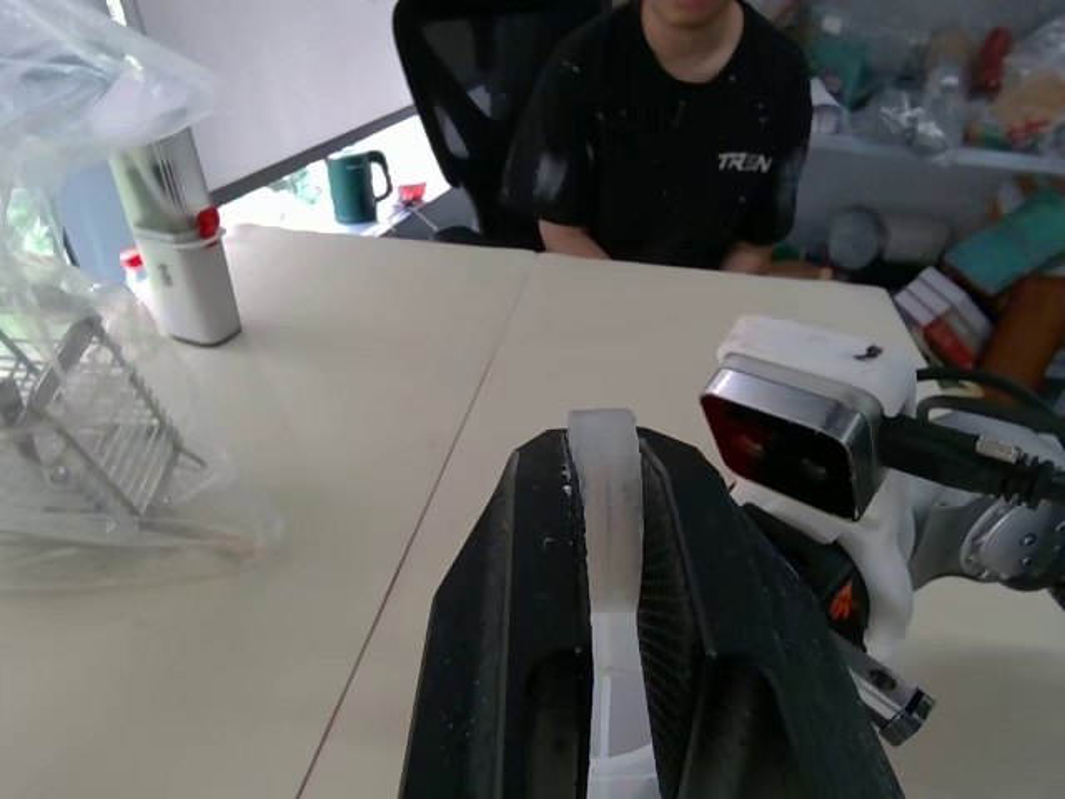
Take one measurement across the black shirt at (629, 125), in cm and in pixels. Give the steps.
Physical size ≈ 40.2 cm
Edges: (526, 113), (805, 146)
Size in pixels = √((805 - 526)² + (146 - 113)²) = 281 px
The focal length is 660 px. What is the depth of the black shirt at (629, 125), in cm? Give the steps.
Depth = focal length · physical size / size in pixels = 660 · 40.2 / 281 = 94.4 cm
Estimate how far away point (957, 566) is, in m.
0.241
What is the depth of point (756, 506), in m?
0.196
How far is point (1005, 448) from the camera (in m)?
0.145
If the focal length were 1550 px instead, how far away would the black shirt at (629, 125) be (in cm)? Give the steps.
Depth = focal length · physical size / size in pixels = 1550 · 40.2 / 281 = 221.7 cm
